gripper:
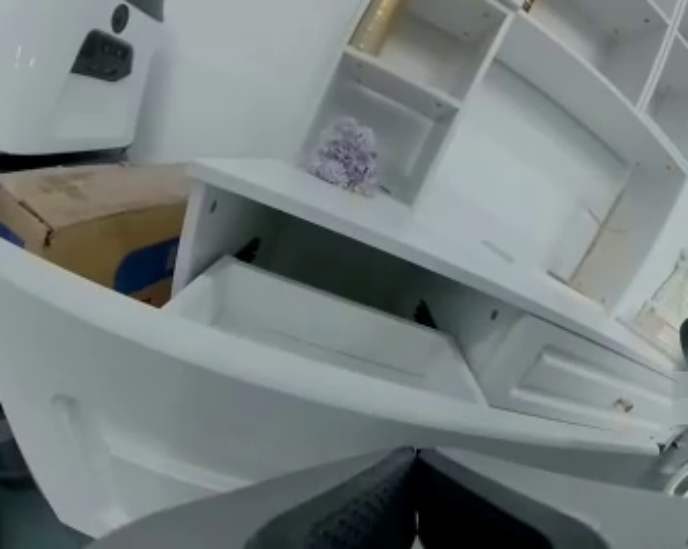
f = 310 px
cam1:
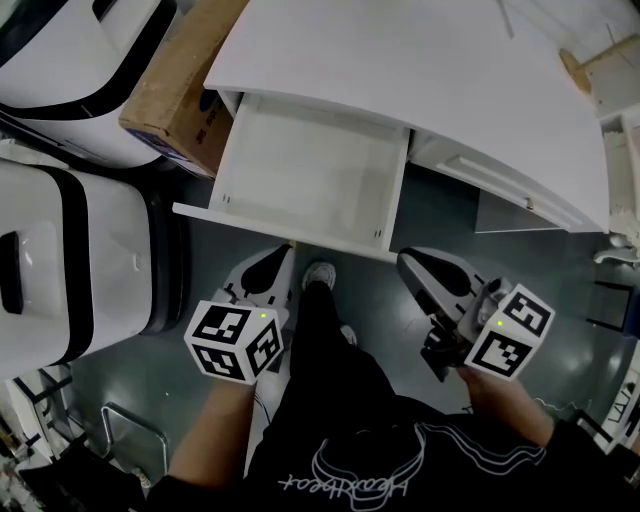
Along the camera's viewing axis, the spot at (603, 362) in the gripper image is 34.5 centimeters out.
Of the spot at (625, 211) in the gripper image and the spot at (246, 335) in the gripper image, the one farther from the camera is the spot at (625, 211) in the gripper image.
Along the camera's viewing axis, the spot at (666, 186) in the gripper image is 60.8 centimeters out.
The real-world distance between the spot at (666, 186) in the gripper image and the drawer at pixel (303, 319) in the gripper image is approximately 108.2 centimeters.
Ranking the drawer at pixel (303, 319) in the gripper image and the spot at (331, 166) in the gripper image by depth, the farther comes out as the spot at (331, 166) in the gripper image.
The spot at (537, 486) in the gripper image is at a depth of 6.3 centimeters.
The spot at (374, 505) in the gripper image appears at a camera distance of 7.1 centimeters.
